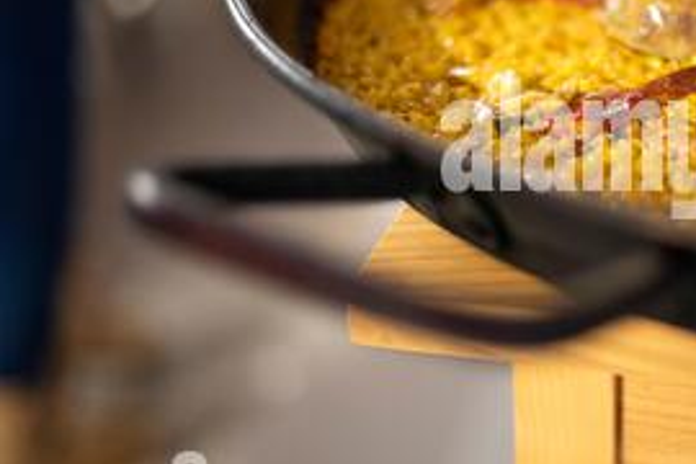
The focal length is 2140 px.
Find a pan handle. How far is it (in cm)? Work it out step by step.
Location: (328, 279)
Endpoints: (127, 186), (643, 305)
Size in pixels = √((643 - 127)² + (305 - 186)²) = 530 px
Actual size ≈ 14.0 cm
Distance from the camera = focal length · actual size / size in pixels = 2140 · 14.0 / 530 = 56.5 cm
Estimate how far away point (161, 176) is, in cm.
56.8
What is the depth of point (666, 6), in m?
0.763
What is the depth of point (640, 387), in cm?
73.5
